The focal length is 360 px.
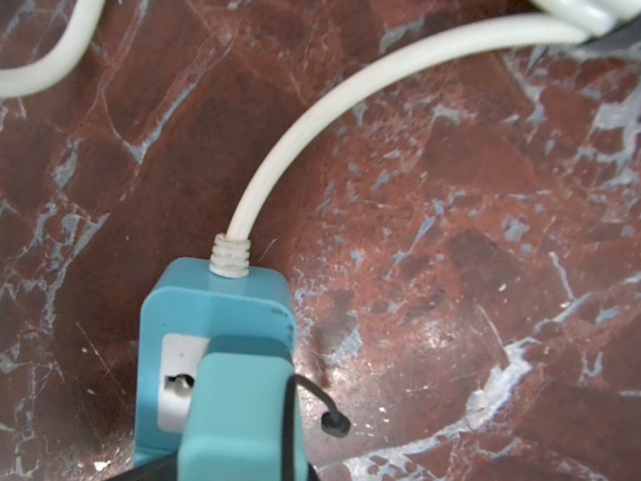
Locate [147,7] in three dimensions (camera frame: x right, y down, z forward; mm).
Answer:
(-56, -71, 114)

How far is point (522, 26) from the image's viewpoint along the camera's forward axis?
124mm

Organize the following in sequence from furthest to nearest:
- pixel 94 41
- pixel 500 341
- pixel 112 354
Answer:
pixel 500 341 → pixel 112 354 → pixel 94 41

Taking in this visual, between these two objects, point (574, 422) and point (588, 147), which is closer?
point (588, 147)

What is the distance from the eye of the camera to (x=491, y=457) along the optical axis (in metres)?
0.17

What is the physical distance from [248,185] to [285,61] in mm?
39

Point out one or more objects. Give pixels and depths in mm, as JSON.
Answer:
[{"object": "teal adapter", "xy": [236, 409], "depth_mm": 81}, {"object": "teal power strip", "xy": [216, 300], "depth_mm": 105}]

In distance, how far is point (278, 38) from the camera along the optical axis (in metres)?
0.12

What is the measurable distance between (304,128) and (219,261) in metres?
0.05

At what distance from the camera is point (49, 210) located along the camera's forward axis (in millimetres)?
119

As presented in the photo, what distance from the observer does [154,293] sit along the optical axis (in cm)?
10.2

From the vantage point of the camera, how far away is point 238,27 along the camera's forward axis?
12.0cm

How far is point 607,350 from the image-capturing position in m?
0.16

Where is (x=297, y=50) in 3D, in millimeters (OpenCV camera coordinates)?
(-9, -57, 125)

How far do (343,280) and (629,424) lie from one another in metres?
0.13

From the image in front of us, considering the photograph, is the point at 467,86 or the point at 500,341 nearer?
the point at 467,86

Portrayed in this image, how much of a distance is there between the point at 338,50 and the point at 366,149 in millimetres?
31

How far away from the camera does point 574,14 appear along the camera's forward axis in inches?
4.76
